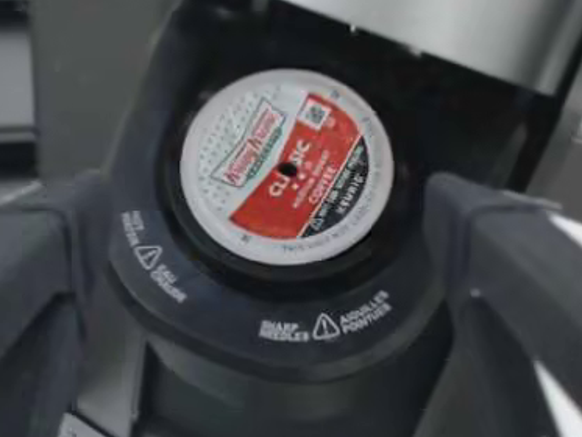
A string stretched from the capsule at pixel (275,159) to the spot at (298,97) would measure 1.6 centimetres.
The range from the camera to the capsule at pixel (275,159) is 23.6 centimetres.
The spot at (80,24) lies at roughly 31.0 centimetres from the camera.
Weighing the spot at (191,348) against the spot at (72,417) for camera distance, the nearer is the spot at (191,348).
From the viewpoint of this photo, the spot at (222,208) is 23.5 centimetres away.
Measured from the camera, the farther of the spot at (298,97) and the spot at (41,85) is the spot at (41,85).
